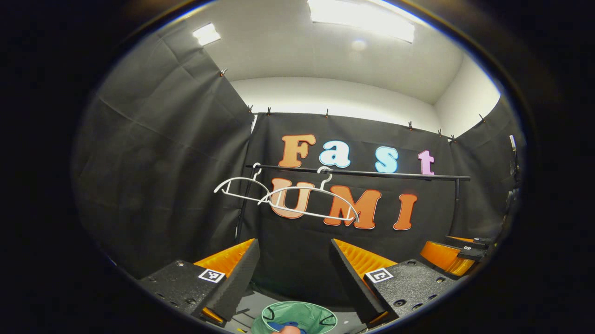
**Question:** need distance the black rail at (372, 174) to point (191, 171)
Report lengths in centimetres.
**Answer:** 83.5 centimetres

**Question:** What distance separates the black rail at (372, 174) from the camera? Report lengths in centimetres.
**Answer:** 42.5 centimetres

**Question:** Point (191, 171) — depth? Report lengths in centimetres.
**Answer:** 65.5 centimetres

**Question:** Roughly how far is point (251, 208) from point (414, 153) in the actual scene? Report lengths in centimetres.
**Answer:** 135.7 centimetres

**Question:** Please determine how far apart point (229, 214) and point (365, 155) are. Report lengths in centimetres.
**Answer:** 110.2 centimetres

